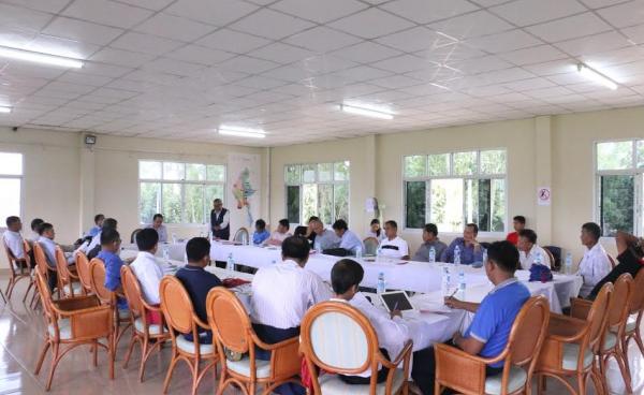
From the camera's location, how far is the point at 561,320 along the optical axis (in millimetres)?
3514

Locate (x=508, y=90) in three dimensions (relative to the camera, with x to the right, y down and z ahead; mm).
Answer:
(2455, -1408, 6711)

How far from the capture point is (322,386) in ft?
8.45

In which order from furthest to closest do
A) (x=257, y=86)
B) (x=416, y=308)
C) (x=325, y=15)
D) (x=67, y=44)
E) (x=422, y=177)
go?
(x=422, y=177)
(x=257, y=86)
(x=67, y=44)
(x=325, y=15)
(x=416, y=308)

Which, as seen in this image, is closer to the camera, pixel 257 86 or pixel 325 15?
pixel 325 15

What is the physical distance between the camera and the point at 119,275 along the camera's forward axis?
4.19 metres

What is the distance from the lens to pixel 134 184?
1156cm

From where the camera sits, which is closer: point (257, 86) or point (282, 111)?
point (257, 86)

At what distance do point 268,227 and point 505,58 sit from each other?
913cm

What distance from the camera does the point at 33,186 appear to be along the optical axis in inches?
406

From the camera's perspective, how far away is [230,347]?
2896mm

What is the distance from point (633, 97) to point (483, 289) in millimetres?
4747

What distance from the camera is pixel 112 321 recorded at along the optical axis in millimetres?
3924

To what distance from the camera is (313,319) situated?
2.47m

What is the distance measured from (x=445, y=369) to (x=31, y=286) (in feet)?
21.4

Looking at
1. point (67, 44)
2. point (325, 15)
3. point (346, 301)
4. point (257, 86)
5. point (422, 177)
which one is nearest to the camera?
point (346, 301)

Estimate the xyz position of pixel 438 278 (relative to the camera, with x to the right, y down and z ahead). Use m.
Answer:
(1.16, 0.81, 5.08)

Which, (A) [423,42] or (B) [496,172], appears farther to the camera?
(B) [496,172]

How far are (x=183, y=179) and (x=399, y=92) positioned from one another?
7.19 meters

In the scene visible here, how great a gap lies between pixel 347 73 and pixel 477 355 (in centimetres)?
399

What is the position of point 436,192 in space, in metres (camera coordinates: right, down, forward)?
(2.29, -0.10, 10.19)

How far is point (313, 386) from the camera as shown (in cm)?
257

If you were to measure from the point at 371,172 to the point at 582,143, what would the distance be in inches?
165
